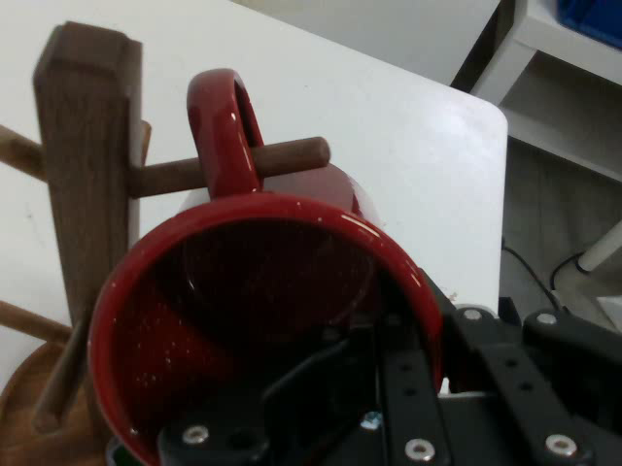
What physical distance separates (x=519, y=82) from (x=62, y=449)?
115.8cm

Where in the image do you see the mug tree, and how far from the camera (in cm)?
(86, 147), 14.8 cm

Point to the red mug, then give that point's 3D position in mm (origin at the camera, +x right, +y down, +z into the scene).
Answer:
(253, 292), at (-21, 22, 216)

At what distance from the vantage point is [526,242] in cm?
126.0

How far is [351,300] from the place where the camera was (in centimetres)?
21.6

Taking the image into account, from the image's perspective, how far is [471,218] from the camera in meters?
0.567

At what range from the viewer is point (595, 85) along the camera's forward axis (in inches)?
52.02

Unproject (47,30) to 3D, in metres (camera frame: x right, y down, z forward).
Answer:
(-0.243, -0.186, 0.547)

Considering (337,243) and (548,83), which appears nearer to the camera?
(337,243)

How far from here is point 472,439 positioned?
10.5 centimetres

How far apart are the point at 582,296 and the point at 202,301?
3.857 ft

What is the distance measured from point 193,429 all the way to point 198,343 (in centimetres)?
9.3

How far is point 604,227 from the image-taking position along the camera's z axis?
53.35 inches

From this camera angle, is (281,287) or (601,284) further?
(601,284)

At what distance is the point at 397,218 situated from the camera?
53.9 centimetres

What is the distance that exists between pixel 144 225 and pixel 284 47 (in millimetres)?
275

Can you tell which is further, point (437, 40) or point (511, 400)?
point (437, 40)

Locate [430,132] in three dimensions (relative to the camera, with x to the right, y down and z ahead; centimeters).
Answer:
(12.4, -10.5, 61.9)

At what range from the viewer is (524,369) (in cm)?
11.6
